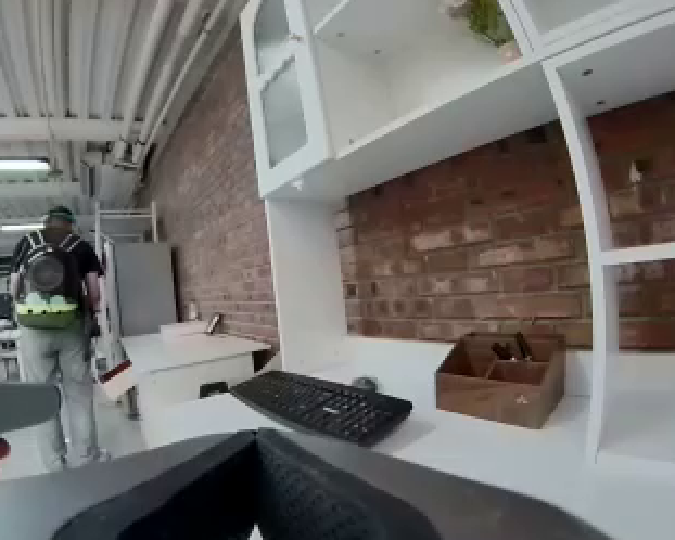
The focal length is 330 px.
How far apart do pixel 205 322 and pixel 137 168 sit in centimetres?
225.2

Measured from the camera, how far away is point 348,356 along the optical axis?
39.78 inches

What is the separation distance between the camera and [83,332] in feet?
4.68

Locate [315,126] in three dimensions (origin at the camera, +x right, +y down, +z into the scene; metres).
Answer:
(-0.039, -0.309, 0.677)

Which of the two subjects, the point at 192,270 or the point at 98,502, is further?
the point at 192,270

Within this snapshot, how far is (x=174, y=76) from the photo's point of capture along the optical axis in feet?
6.26

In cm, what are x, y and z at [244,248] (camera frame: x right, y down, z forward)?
(-48.9, -11.6, 167.4)

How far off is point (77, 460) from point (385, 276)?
203.2cm

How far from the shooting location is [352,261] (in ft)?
3.58

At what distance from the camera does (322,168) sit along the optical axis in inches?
27.95

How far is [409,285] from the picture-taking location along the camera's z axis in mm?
938

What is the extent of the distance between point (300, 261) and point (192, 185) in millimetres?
1768

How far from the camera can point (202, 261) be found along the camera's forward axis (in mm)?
2178

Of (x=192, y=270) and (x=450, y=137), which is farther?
(x=192, y=270)

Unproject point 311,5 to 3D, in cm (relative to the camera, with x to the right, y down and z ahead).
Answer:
(-3.4, -65.9, 69.1)

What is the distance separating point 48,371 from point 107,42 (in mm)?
2390

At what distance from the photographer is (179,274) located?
2668mm

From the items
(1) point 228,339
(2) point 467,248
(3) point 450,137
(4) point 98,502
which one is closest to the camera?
(4) point 98,502

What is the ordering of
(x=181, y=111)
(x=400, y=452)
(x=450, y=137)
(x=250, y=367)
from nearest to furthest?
(x=400, y=452) → (x=450, y=137) → (x=250, y=367) → (x=181, y=111)

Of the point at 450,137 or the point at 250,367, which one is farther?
the point at 250,367

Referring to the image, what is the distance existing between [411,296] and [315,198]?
39.5cm

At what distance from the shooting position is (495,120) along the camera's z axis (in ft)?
1.82

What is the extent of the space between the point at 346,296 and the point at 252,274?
0.68m
